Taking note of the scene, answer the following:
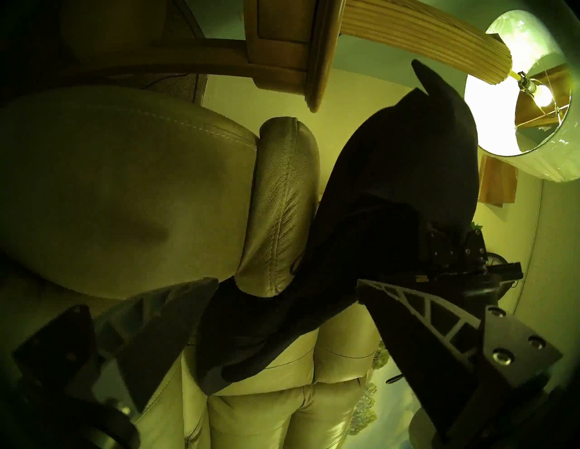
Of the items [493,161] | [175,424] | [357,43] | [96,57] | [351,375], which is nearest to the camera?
[175,424]

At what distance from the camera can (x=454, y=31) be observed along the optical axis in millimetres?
338

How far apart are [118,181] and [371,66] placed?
1395 millimetres

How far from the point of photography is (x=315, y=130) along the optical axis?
4.006 ft

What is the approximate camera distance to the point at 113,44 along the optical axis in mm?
380

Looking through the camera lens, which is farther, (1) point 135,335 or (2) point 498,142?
(2) point 498,142

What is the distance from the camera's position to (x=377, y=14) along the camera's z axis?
13.94 inches

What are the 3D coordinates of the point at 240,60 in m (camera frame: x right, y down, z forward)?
(-0.080, -0.270, 0.335)

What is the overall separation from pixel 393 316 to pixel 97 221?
0.165 m

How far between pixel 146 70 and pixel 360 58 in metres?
1.103

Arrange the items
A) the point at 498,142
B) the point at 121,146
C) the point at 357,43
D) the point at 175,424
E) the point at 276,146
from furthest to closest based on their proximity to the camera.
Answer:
the point at 357,43 > the point at 498,142 > the point at 175,424 > the point at 276,146 > the point at 121,146

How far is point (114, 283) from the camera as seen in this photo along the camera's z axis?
13.0 centimetres

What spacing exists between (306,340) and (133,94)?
0.792 meters

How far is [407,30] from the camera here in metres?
0.367

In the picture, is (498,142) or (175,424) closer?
(175,424)

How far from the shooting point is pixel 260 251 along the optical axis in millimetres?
208

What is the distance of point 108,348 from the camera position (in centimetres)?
5.5

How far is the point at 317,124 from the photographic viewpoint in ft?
3.999

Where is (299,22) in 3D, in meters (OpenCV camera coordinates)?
(0.015, -0.271, 0.258)

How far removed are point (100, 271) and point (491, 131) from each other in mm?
865

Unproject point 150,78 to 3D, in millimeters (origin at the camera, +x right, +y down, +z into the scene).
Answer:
(-486, -511, 676)

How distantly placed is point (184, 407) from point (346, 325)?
22.64 inches
